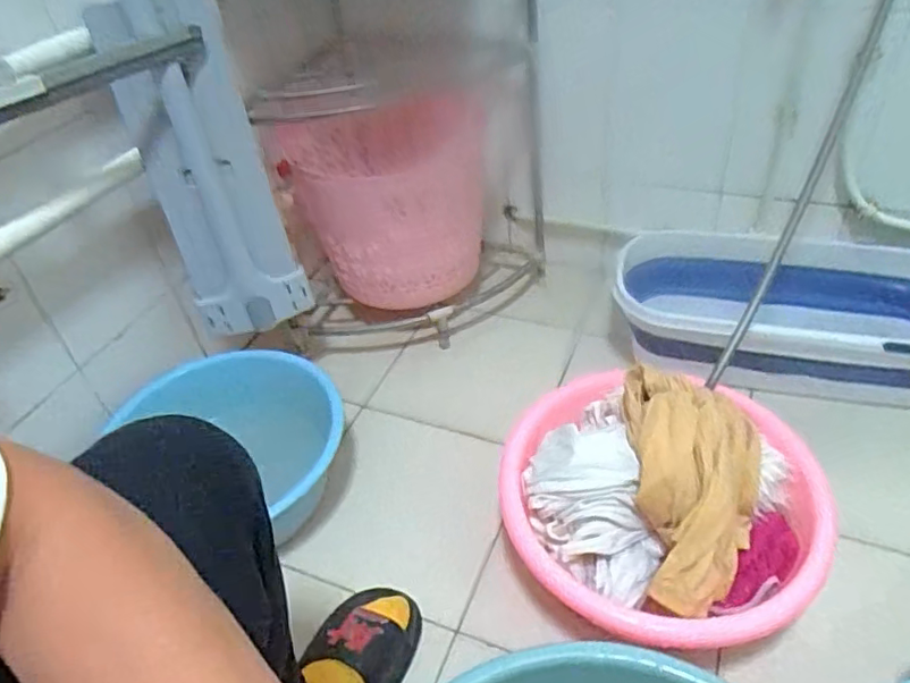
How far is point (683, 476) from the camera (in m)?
0.67
